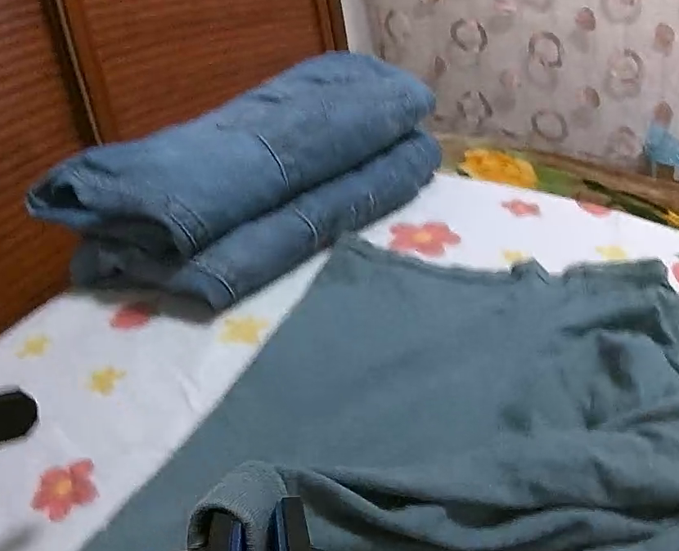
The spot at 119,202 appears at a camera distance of 32.9 centimetres.
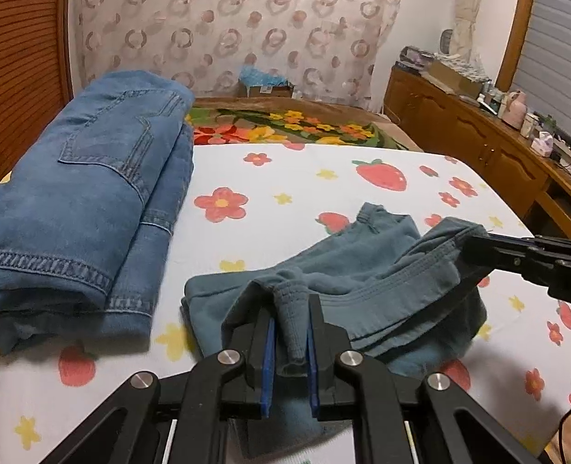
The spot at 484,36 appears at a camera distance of 129.7 centimetres.
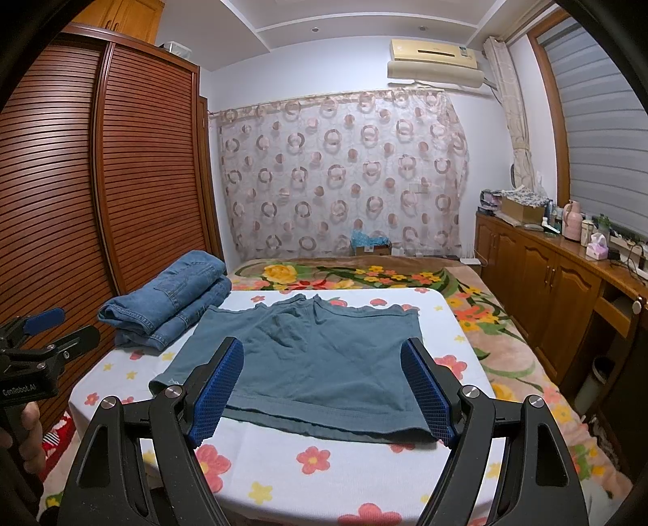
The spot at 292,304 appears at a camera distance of 50.6 centimetres.
